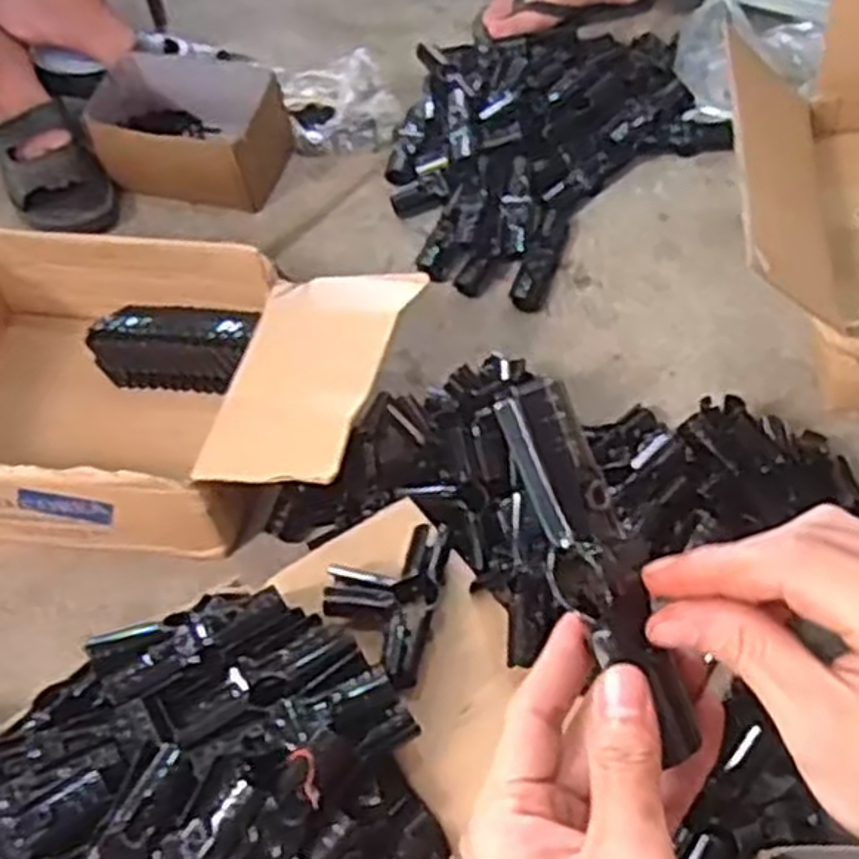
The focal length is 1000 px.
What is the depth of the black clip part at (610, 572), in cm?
33.0
